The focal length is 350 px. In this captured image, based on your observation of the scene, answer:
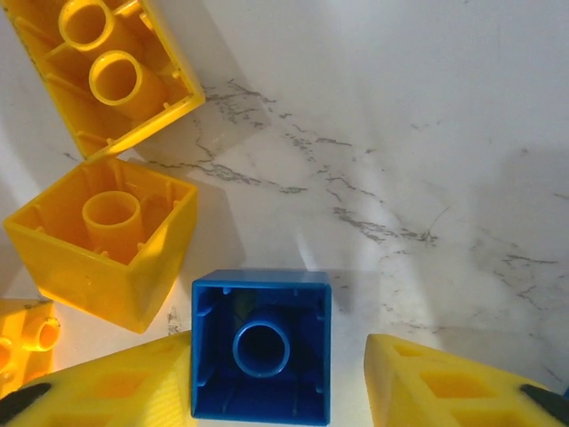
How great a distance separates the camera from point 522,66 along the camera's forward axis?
95 millimetres

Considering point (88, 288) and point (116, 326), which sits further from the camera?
point (116, 326)

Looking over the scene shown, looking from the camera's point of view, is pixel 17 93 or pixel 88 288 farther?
pixel 17 93

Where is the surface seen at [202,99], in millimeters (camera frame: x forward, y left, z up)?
(82, 19, 27)

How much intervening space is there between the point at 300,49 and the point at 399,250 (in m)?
0.064

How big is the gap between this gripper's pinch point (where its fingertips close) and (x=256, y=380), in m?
0.011

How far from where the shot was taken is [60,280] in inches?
3.31

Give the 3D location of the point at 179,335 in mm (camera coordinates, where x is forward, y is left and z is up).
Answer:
(87, 26, -30)

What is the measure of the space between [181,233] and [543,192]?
99mm

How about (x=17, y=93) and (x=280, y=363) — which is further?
(x=17, y=93)

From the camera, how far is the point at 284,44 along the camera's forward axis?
3.99 inches

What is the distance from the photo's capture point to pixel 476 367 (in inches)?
2.78

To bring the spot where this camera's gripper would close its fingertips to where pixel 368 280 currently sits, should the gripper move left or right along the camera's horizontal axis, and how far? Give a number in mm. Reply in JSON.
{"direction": "right", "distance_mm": 23}

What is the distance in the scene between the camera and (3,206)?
4.30 inches

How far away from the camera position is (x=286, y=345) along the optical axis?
0.265 feet

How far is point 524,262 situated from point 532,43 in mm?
60

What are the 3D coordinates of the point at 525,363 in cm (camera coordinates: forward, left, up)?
(9.5, -6.6, -4.0)

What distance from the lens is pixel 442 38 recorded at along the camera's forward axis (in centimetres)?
9.7

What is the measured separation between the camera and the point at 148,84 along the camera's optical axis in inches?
3.41

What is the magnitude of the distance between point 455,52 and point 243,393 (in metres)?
0.107

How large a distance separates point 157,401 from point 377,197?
7.2 cm

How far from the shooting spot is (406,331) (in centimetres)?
9.8

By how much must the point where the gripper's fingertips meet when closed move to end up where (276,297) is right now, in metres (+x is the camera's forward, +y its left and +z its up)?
(0.002, 0.003, 0.014)

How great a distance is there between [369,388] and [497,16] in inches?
4.22
